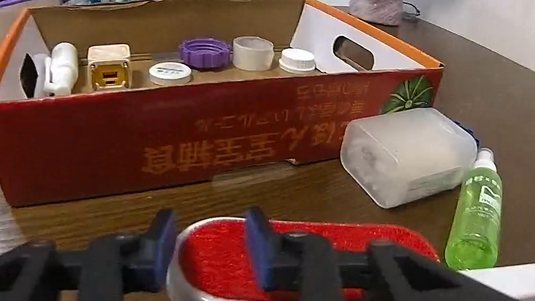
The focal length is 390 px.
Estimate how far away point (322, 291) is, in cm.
7.4
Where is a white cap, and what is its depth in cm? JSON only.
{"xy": [296, 61], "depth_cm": 41.7}
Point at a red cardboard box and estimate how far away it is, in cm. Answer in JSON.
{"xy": [146, 136], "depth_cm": 21.4}
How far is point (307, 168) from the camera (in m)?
0.27
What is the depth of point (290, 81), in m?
0.23
